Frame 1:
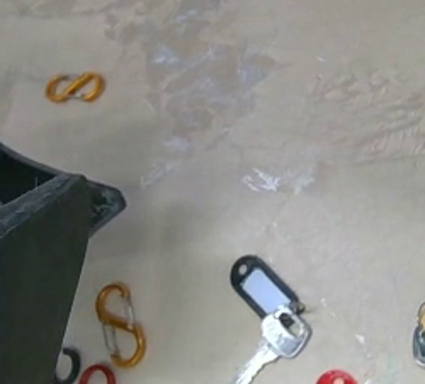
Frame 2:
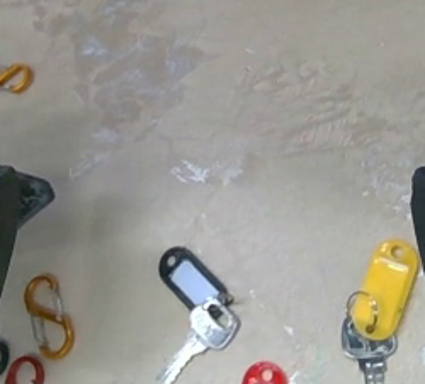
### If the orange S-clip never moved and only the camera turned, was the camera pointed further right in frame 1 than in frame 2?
No.

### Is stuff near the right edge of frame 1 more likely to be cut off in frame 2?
No.

